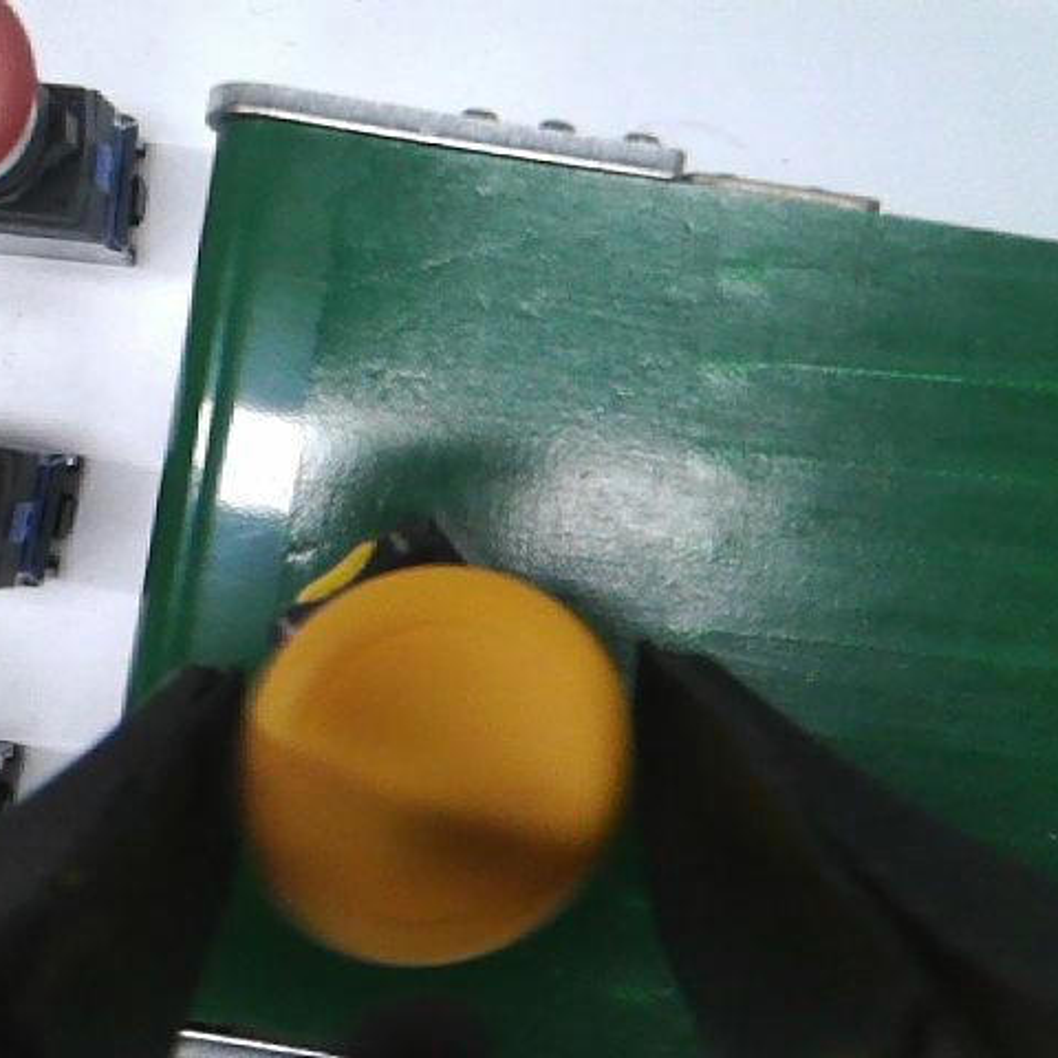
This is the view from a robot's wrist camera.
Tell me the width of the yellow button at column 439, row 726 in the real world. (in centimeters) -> 3.7 cm.
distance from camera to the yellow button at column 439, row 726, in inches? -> 4.0 in.
